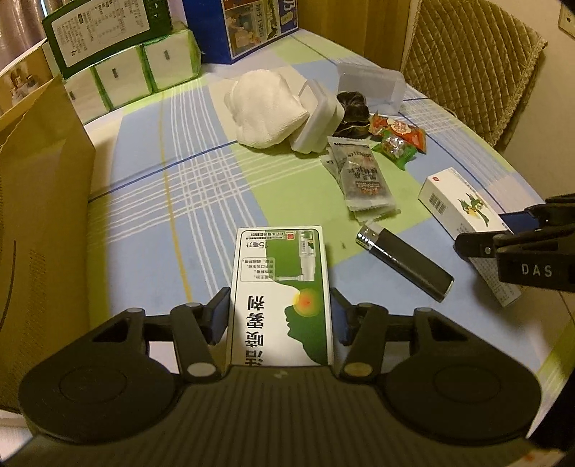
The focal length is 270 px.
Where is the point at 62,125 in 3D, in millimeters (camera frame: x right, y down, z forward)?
(-239, -112, 204)

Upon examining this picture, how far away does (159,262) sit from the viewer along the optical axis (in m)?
0.201

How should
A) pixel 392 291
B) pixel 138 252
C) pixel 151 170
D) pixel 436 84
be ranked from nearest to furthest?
pixel 392 291 → pixel 138 252 → pixel 151 170 → pixel 436 84

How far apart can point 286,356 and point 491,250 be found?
0.151 metres

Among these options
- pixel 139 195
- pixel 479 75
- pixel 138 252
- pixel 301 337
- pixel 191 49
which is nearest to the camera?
pixel 301 337

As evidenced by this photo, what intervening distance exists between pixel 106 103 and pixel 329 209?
416 millimetres

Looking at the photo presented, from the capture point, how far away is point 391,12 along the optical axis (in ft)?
2.062

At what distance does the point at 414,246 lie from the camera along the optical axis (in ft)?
0.640

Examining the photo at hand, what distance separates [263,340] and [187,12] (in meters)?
0.532

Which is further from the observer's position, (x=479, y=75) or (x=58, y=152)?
(x=479, y=75)

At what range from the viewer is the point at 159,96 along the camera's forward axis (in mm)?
374

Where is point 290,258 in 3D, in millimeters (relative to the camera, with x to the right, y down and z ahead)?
(6, 17, 154)

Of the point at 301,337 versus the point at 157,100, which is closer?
the point at 301,337

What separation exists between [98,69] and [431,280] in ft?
1.682

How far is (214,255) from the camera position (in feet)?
0.663

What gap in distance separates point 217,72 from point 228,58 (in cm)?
3.9

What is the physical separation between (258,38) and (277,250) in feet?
1.622

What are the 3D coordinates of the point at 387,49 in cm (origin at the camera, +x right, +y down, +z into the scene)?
(38.6, -64.3, 75.4)

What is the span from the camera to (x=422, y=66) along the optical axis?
2.197 feet

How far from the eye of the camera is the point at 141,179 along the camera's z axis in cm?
26.1

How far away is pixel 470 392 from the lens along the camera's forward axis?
0.042 meters

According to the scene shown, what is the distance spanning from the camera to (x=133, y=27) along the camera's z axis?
280 mm

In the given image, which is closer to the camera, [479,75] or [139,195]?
[139,195]
